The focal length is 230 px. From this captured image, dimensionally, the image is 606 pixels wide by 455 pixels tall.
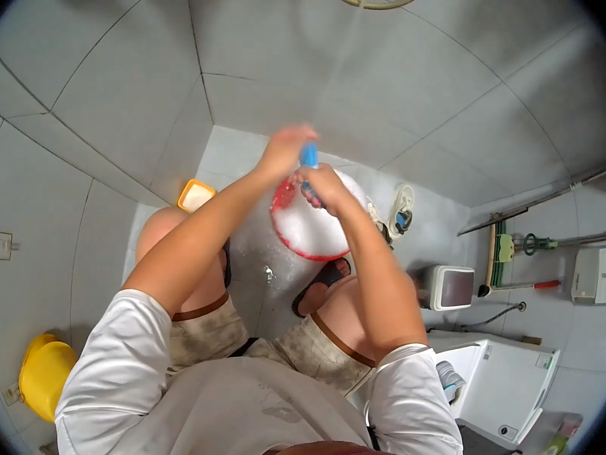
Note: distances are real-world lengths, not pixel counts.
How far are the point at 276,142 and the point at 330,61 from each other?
1.212 feet

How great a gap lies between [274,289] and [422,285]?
23.90 inches

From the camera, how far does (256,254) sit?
898 mm

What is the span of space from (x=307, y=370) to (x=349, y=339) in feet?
0.395

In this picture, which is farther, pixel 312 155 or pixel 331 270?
pixel 331 270

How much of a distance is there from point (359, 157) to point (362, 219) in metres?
0.720

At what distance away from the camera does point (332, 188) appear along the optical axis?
402 mm

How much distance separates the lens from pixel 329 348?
435 millimetres

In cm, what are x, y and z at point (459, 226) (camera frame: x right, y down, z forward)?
(87.1, -0.2, 109.0)

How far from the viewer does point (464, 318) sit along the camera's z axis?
980 mm

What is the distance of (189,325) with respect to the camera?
359 millimetres

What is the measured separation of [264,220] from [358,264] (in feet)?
1.985

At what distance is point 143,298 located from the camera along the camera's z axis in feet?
0.793

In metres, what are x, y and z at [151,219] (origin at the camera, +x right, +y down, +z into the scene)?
(-0.287, -0.015, 0.378)

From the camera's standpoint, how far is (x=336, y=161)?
1.044 m

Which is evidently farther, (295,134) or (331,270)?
(331,270)

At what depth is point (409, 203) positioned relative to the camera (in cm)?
94.9

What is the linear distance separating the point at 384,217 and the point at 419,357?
0.815m

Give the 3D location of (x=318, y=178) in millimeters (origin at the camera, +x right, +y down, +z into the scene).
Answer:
(27, -88, 414)

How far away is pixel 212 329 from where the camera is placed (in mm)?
405
